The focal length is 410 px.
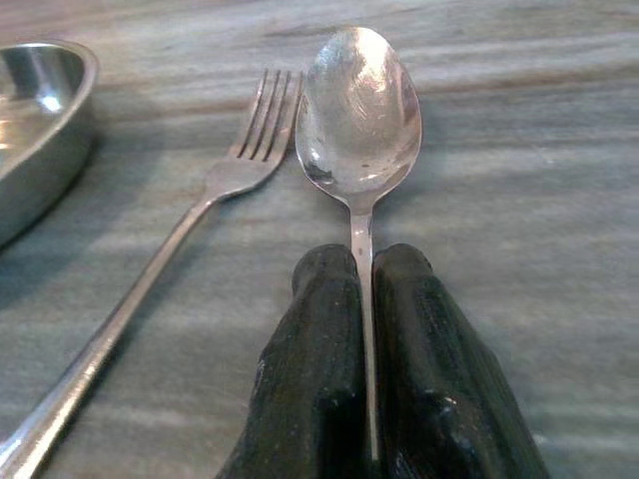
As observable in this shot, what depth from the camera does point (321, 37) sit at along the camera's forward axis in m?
0.204

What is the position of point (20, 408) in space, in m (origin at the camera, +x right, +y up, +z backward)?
(-0.074, -0.044, -0.100)

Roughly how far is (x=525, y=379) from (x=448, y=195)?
0.056 metres

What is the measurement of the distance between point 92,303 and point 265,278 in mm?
52

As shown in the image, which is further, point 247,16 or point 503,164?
point 247,16

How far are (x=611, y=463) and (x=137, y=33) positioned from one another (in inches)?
11.64

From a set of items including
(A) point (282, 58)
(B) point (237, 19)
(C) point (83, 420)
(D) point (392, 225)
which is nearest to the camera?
(C) point (83, 420)

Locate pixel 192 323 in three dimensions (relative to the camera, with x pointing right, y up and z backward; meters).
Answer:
(-0.034, -0.024, -0.107)

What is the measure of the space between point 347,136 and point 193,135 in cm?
7.1

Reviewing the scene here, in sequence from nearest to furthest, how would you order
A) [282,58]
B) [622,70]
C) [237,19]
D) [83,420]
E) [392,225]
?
1. [83,420]
2. [392,225]
3. [622,70]
4. [282,58]
5. [237,19]

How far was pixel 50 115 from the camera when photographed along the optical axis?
0.177 metres

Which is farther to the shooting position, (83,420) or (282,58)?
(282,58)

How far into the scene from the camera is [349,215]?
5.08 inches

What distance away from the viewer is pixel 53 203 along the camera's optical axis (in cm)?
14.3

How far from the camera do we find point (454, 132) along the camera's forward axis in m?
0.138

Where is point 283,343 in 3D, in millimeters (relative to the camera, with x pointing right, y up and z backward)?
(-6, -18, -67)

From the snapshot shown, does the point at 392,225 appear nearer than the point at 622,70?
Yes

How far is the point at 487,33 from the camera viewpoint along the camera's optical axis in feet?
0.584

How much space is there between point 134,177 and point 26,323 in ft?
0.203

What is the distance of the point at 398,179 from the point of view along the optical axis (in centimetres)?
12.7

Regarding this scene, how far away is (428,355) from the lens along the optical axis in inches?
2.39

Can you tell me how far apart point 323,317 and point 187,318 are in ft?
0.178

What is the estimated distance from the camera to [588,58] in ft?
0.503
